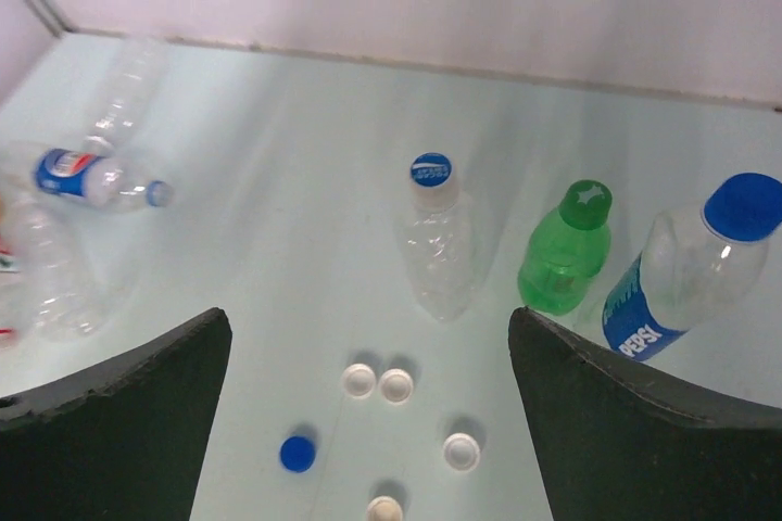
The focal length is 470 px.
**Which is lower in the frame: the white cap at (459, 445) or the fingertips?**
The white cap at (459, 445) is lower in the frame.

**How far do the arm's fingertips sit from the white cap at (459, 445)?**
About 11.6 inches from the white cap at (459, 445).

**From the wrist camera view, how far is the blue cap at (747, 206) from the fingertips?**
It's 7.8 inches.

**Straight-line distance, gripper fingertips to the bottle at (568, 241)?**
I'd put it at 9.3 inches.

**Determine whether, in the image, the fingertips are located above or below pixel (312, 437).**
In the image, the fingertips are above pixel (312, 437).

